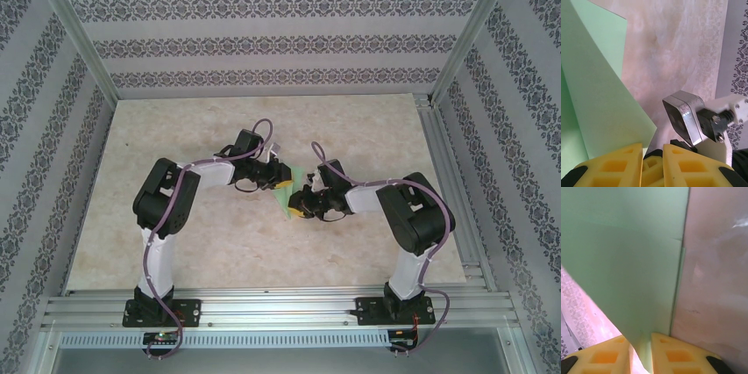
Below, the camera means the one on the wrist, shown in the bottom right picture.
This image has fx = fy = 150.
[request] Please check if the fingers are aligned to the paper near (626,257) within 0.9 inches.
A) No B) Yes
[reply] A) No
